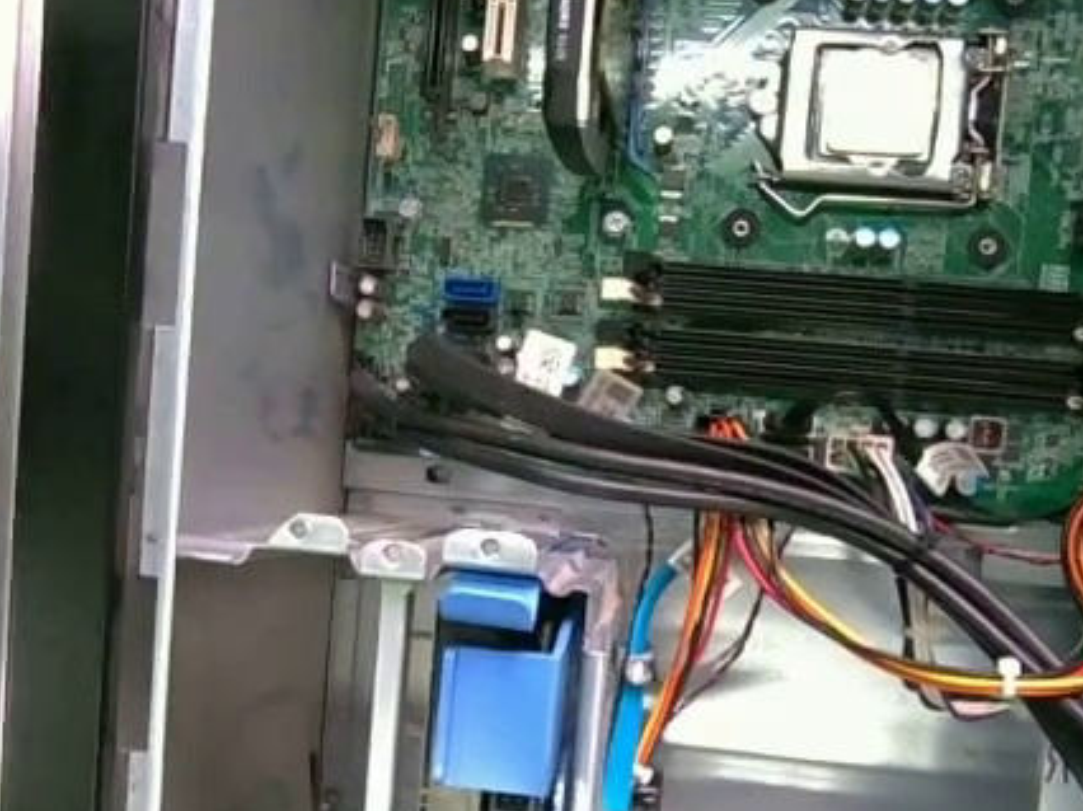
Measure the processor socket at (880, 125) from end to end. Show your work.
True size ≈ 7.0 cm
Edge pixels: (763, 121), (997, 129)
Apparent size = √((997 − 763)² + (129 − 121)²) = 234 px
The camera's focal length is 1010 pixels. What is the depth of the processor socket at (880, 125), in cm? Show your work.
Depth = focal length × true size / apparent size = 1010 × 7.0 / 234 = 30.2 cm
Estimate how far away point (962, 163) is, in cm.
30.3
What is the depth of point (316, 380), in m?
0.306
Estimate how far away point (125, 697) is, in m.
0.179
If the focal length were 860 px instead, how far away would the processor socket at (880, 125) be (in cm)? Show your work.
Depth = focal length × true size / apparent size = 860 × 7.0 / 234 = 25.7 cm
